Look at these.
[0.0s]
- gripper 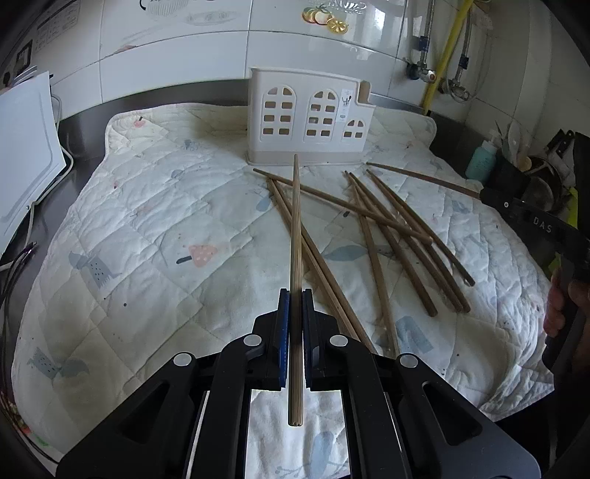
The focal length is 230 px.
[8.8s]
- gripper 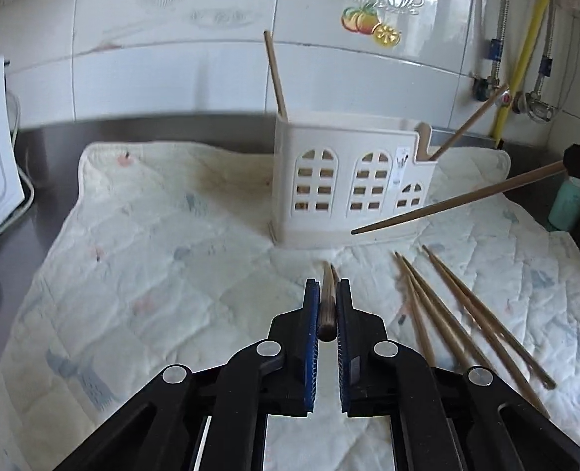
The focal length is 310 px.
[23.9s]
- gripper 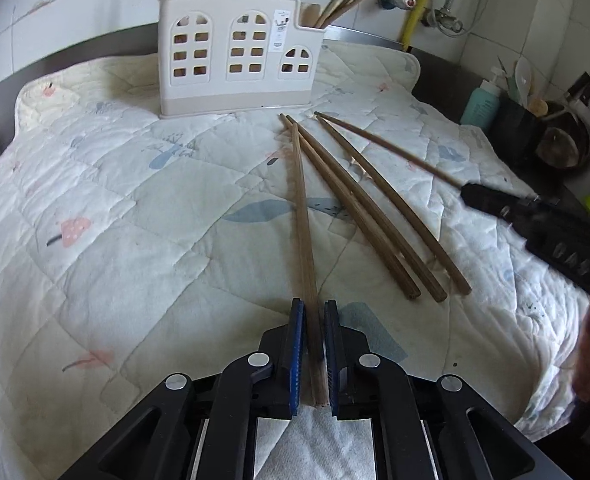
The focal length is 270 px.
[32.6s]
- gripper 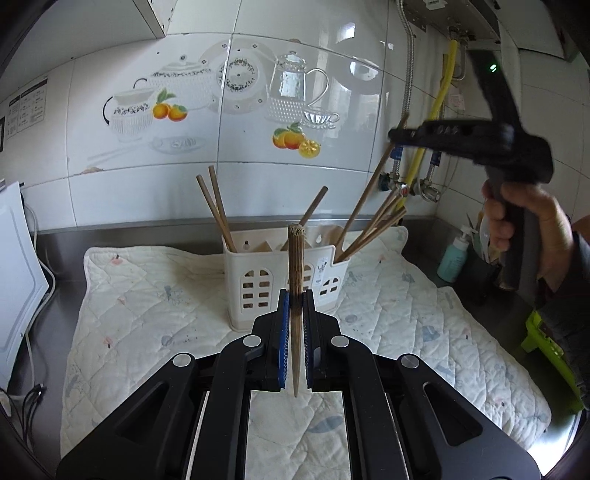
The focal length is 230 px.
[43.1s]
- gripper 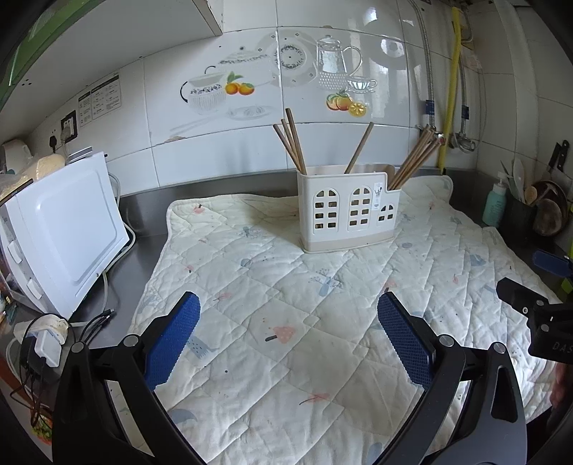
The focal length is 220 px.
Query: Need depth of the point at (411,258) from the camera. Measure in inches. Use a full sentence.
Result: From the lens, the point at (411,258) is about 13.9 in away.
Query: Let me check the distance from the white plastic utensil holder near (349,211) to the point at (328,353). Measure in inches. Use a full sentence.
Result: The estimated distance from the point at (328,353) to the white plastic utensil holder near (349,211) is 9.2 in.
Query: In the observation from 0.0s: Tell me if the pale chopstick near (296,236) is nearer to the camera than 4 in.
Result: nope
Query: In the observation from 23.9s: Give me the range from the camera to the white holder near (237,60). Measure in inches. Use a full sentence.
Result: Along the camera's viewing axis, the white holder near (237,60) is 9.3 in out.
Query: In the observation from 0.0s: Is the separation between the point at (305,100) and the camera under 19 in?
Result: yep
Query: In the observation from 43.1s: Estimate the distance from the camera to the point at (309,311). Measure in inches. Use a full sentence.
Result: The range from the camera to the point at (309,311) is 10.9 in.
